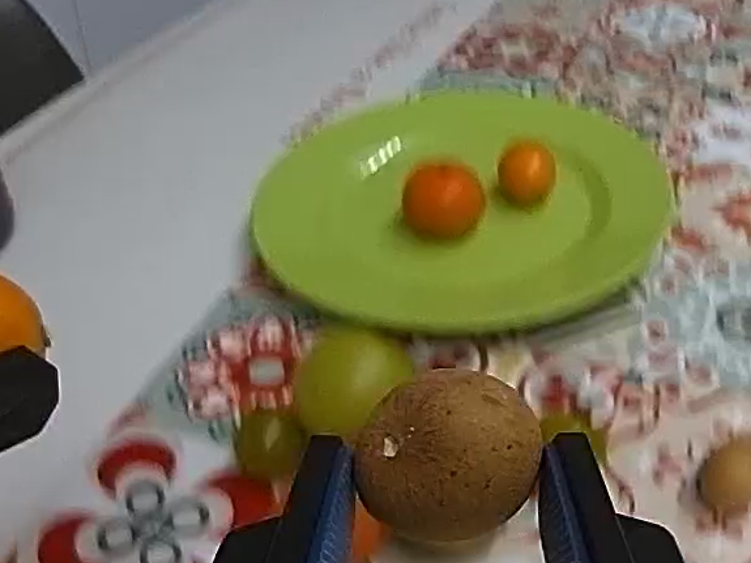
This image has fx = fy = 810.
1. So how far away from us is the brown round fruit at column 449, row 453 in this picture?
11.1 cm
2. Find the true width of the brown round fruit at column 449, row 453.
2.8 cm
